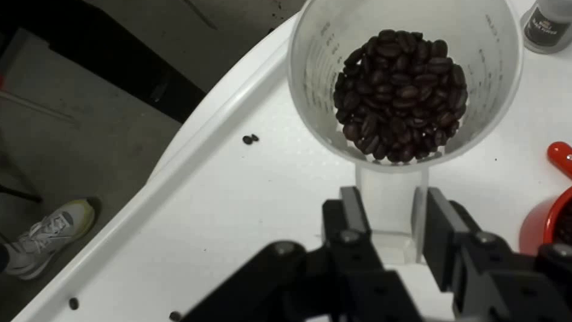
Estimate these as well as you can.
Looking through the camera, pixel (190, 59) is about 52.8 inches away.
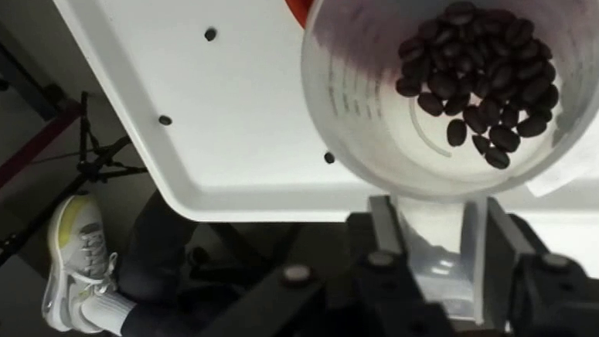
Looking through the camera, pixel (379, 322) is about 4.0 inches away.
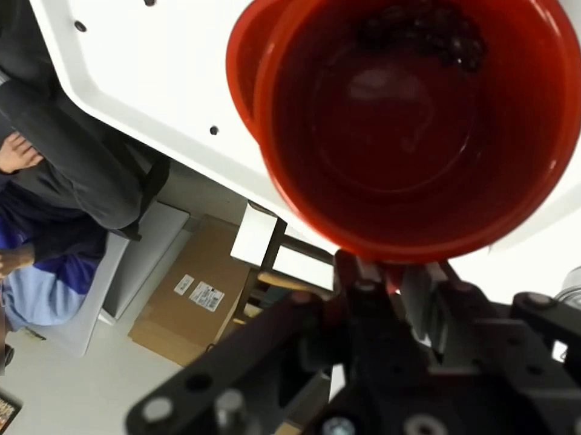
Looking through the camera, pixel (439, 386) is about 3.4 inches away.
